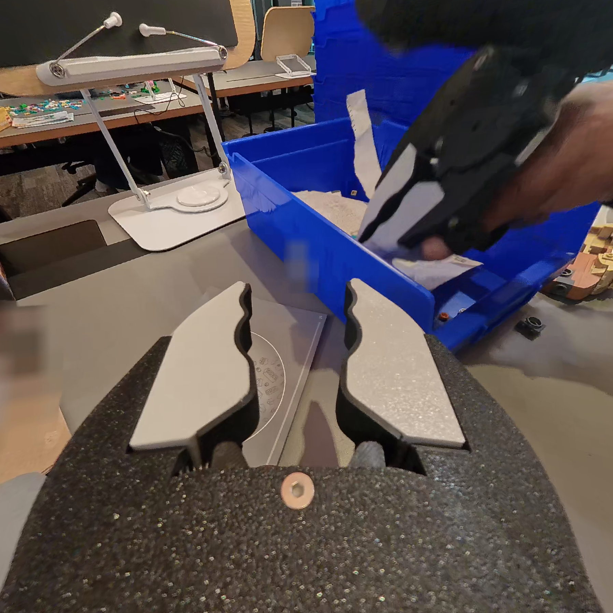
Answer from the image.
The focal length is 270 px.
3D distance between the torn white paper strip at (x=361, y=139) and the grey booklet at (x=288, y=334) ... 0.260 metres
range delta pixel (x=401, y=100) minus the grey booklet at (x=288, y=334) ... 0.105 metres
the brown brick model at (x=600, y=270)/pixel (x=82, y=107) farther from lens ... Pixel (x=82, y=107)
point-to-point distance pixel (x=175, y=130)–pixel (x=347, y=453) ... 1.722 metres
the torn white paper strip at (x=361, y=139) depth estimate ... 0.336 metres
